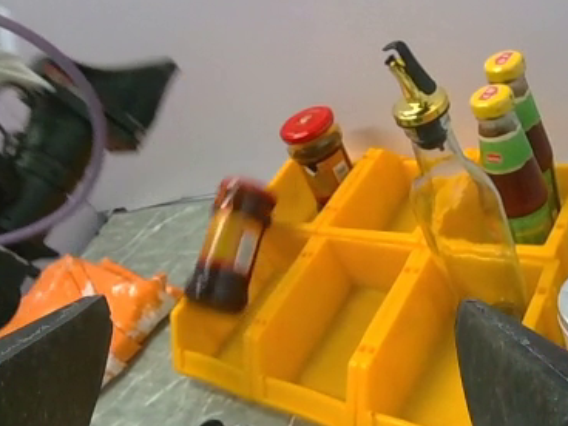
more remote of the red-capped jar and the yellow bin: The red-capped jar
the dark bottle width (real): 2 inches
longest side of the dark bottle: 5 inches
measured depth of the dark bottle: 24 inches
